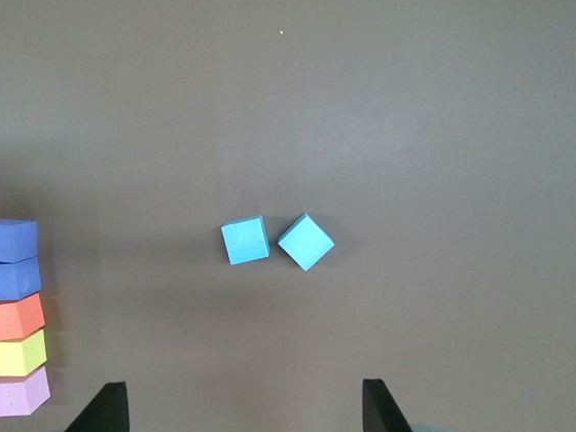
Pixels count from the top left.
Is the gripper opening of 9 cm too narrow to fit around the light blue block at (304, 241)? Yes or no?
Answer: no
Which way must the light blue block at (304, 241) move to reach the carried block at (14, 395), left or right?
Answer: left
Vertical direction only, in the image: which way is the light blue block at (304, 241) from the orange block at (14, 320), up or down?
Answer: up
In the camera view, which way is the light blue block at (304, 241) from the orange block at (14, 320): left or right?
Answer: right
